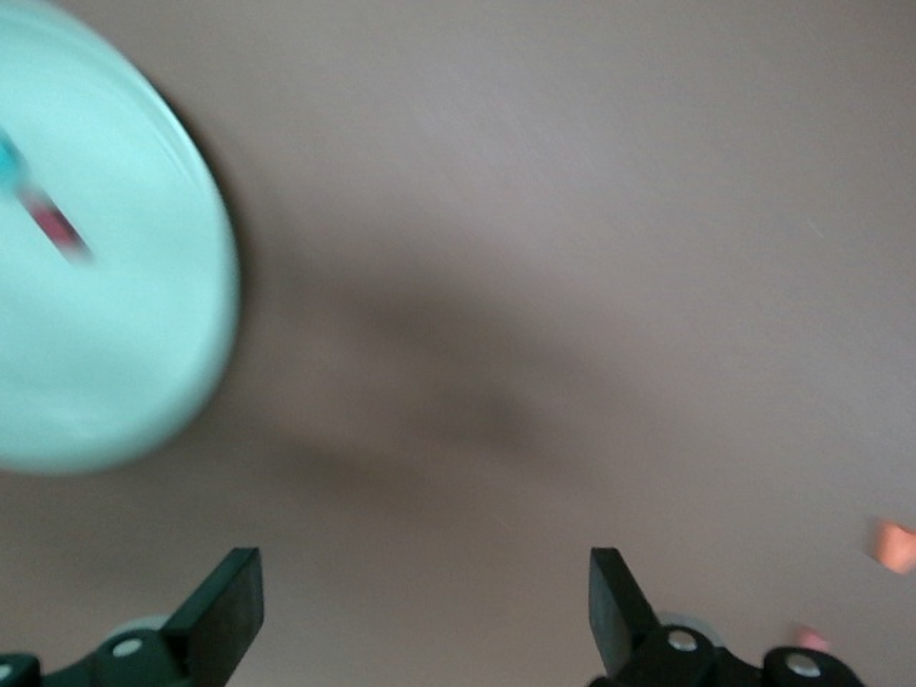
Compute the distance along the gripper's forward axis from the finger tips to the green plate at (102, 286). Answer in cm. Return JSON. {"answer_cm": 10.1}
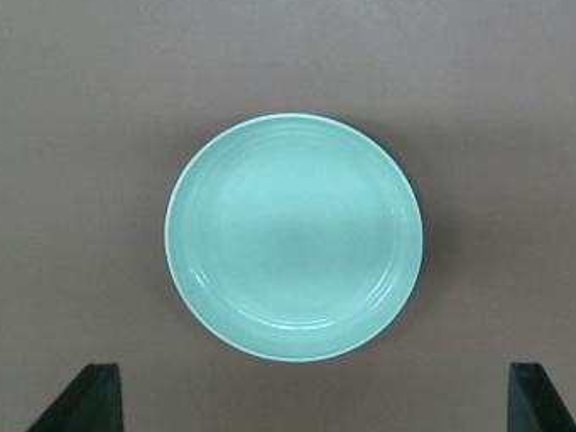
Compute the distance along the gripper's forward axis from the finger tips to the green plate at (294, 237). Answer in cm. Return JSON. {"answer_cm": 35.3}
